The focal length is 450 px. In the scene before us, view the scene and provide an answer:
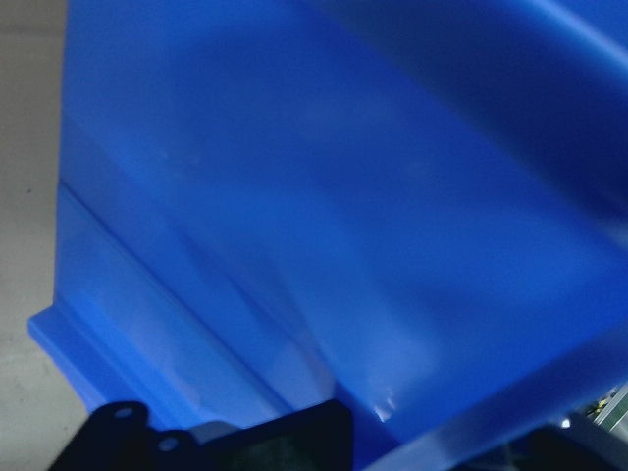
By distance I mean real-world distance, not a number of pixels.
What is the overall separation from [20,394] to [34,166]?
0.699 feet

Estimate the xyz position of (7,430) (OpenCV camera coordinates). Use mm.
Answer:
(-262, 164, 381)

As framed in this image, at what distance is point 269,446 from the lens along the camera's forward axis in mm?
103

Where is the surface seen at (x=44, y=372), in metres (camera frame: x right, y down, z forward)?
(-0.217, 0.108, 0.360)

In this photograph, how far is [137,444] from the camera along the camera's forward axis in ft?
0.33

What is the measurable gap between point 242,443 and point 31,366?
328 mm

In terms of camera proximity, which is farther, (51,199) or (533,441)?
(51,199)

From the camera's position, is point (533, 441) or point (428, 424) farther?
point (428, 424)

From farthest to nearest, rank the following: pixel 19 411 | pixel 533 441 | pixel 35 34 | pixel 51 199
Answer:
pixel 19 411, pixel 51 199, pixel 35 34, pixel 533 441

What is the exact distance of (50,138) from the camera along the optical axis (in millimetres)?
255

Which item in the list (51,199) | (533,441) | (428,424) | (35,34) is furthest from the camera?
(51,199)

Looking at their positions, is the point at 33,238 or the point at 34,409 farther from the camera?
the point at 34,409

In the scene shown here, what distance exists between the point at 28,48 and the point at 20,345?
0.22 meters

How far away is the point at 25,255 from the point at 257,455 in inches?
10.36

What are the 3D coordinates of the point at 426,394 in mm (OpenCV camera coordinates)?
(30, 44, 127)

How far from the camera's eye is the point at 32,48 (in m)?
0.23

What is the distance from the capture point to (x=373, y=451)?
135mm

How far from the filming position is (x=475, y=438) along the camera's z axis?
10.6 cm

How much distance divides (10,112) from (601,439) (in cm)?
28.7

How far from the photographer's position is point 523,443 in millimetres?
102

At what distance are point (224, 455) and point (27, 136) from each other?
0.23 metres

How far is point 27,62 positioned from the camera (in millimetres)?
230

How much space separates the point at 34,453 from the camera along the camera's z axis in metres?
0.41
